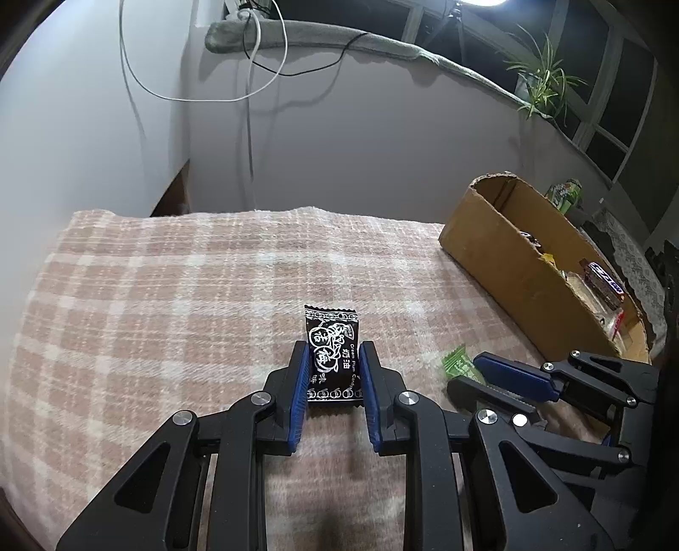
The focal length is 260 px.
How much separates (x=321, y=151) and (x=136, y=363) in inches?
21.84

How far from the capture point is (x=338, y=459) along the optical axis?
100 mm

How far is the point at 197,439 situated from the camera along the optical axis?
6.0 centimetres

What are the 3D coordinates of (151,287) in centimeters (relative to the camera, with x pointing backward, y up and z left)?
(-13.3, -0.3, 11.3)

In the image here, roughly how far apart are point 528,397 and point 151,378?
20.1 cm

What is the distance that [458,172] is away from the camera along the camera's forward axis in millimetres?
602

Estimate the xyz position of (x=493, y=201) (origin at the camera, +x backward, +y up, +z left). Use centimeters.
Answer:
(-25.2, 9.4, -18.5)

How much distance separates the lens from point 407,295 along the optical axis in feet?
0.555

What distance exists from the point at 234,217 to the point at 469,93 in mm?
603

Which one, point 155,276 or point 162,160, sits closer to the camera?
point 155,276

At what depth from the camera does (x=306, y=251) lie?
6.84 inches

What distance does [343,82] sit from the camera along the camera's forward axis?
41.4 centimetres

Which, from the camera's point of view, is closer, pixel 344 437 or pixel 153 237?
pixel 344 437

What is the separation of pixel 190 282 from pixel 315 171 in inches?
19.96

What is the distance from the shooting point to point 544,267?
0.426ft

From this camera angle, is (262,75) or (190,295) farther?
(262,75)

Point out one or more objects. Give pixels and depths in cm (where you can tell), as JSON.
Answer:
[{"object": "green candy packet", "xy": [457, 365], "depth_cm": 13.7}, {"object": "plant", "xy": [543, 85]}, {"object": "pink plaid cloth", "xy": [170, 297], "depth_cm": 13.2}, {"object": "black candy packet", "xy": [330, 354], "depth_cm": 11.0}]

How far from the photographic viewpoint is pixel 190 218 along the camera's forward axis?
0.571 feet
